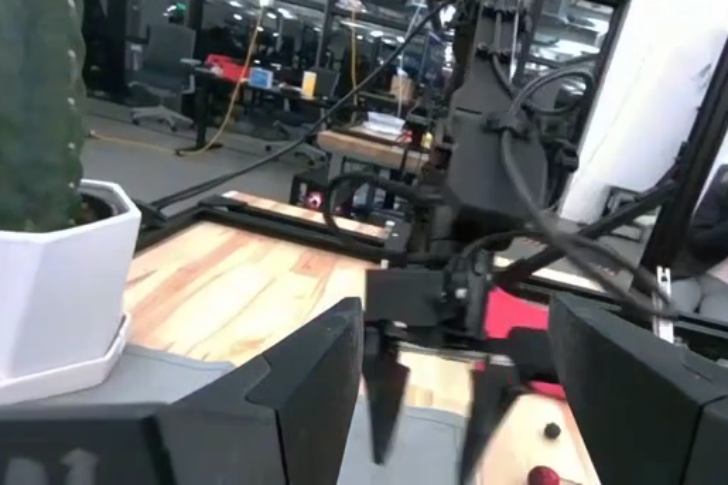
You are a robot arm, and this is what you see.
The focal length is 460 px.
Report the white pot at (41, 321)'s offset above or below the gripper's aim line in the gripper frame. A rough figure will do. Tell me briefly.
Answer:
The gripper should go 4 inches down.
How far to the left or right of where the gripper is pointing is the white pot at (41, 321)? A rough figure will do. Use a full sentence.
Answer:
The lateral shift required before the jaws line up with the white pot at (41, 321) is 11 inches to the left.
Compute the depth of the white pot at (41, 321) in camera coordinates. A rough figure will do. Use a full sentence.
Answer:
The distance between the lens and the white pot at (41, 321) is 12 inches.
